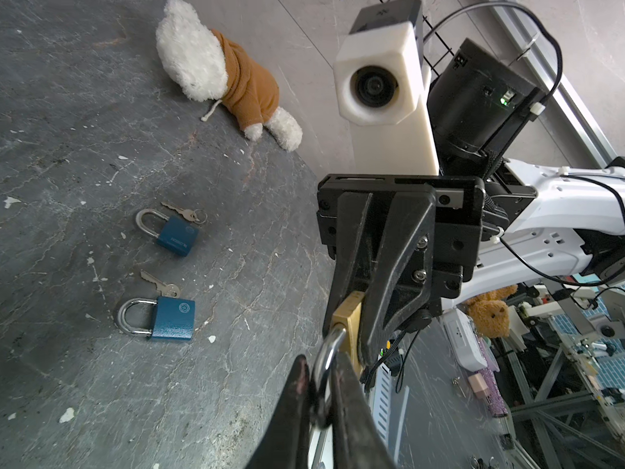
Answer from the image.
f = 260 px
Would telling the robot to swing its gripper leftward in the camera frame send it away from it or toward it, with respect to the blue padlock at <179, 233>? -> toward it
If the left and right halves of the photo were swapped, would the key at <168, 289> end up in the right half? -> yes
